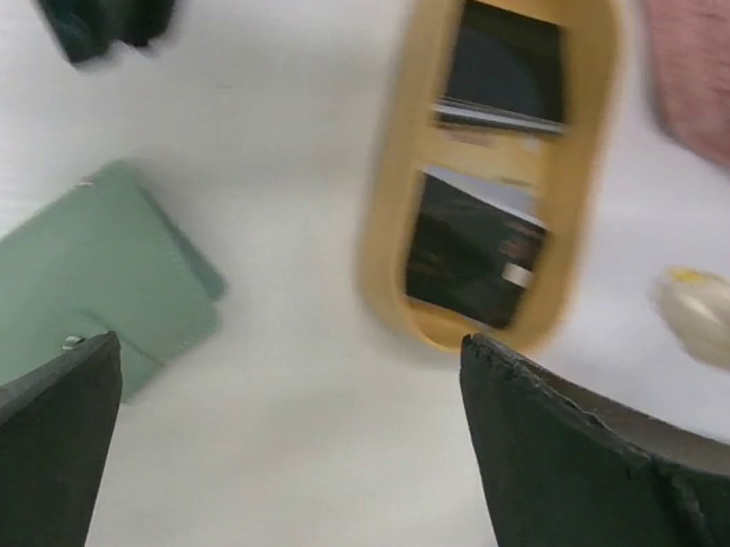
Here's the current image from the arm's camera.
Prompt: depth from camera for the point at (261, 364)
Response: 277 mm.

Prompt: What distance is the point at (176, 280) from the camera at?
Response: 232 mm.

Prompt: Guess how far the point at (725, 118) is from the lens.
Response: 364 mm.

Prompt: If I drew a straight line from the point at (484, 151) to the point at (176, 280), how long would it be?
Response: 169 mm.

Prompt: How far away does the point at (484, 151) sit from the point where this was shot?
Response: 311 mm.

